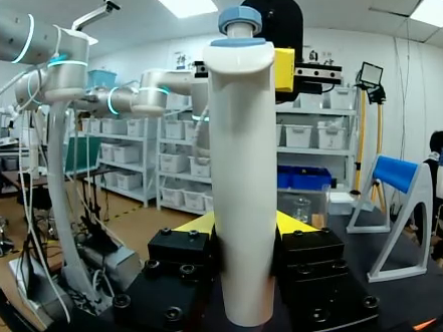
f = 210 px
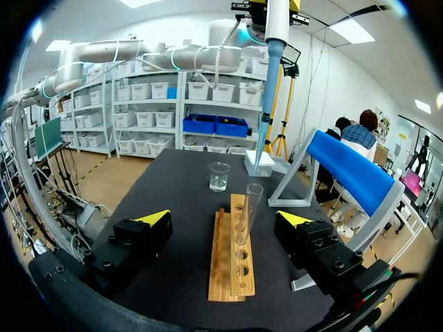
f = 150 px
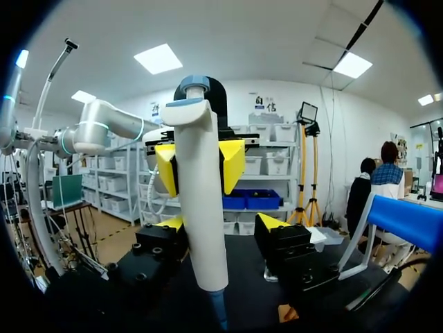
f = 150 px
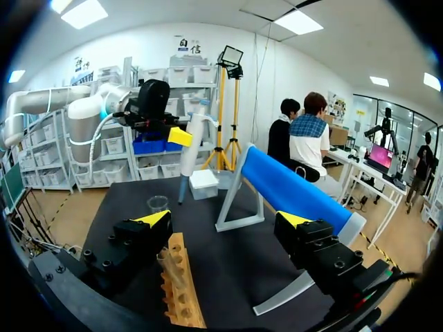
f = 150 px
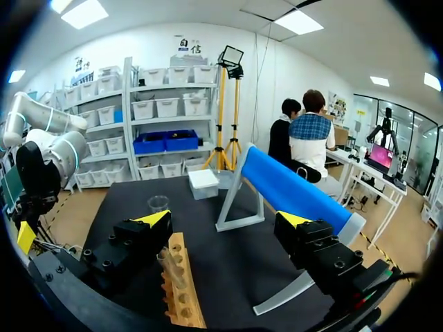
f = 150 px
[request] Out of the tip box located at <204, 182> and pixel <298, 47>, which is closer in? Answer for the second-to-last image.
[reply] the tip box located at <204, 182>
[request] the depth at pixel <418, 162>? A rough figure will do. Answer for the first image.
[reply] 2.0 m
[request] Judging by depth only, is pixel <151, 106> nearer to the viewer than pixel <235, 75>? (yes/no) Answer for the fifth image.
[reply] yes
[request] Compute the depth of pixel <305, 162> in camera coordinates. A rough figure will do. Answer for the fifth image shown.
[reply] 1.0 m
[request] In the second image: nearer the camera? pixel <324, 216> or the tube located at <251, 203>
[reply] the tube located at <251, 203>
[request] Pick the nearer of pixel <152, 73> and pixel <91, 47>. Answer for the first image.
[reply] pixel <152, 73>
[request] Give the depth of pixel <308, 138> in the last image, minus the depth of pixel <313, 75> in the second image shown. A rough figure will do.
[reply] -0.9 m
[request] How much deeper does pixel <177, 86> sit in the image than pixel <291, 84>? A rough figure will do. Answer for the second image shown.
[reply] 0.3 m
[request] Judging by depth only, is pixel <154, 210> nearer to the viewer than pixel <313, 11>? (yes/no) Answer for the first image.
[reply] no
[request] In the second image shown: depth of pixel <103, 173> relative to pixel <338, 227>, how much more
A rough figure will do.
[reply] 0.5 m
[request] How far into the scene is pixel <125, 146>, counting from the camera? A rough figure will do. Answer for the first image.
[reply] 3.1 m
